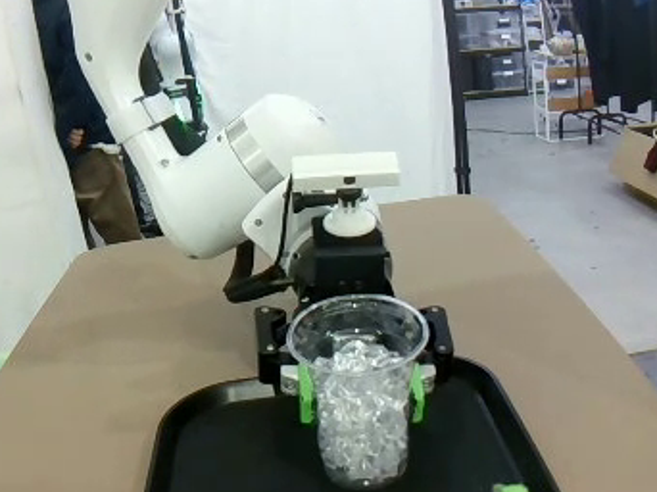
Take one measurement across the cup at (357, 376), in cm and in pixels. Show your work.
True size ~ 12.2 cm
Edges: (357, 295), (357, 487)
Apparent size = 487 - 295 = 192 px
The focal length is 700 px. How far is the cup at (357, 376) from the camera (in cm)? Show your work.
Depth = focal length * true size / apparent size = 700 * 12.2 / 192 = 44.5 cm
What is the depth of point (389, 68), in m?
2.288
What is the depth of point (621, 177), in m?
3.198
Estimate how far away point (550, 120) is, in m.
4.322
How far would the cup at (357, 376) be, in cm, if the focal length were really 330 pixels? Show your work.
Depth = focal length * true size / apparent size = 330 * 12.2 / 192 = 21.0 cm
